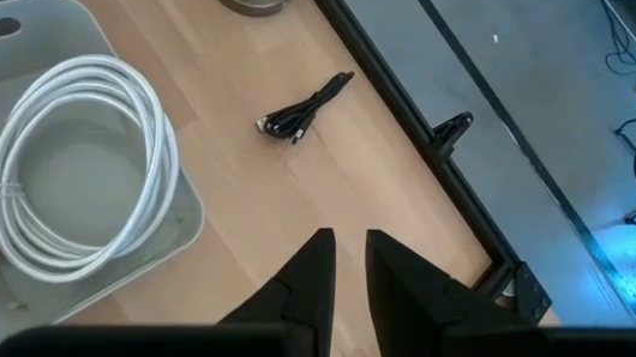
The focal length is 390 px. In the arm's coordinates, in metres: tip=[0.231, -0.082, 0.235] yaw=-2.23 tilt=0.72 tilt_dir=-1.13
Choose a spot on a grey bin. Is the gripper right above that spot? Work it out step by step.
Grey bin: pixel (82, 163)
Where the gripper would land: (218, 274)
Error right in the picture ≈ -0.115 m
Error up in the picture ≈ 0.084 m
Picture right, in the arm's axes = (cos(yaw), sin(yaw)) = (cos(-2.23), sin(-2.23)) = (-0.612, -0.790)
Picture up, in the arm's axes = (-sin(yaw), cos(yaw)) = (0.790, -0.612)
Move = error right × picture right + error up × picture up = -0.115 × (-0.612, -0.790) + 0.084 × (0.790, -0.612) = (0.137, 0.039) m
Goal = tip + move = (0.231, -0.082) + (0.137, 0.039) = (0.368, -0.043) m
Distance to move = √(0.137² + 0.039²) = 0.142 m
Lined up (within 0.02 m)? 0.142 ≥ 0.02, so no
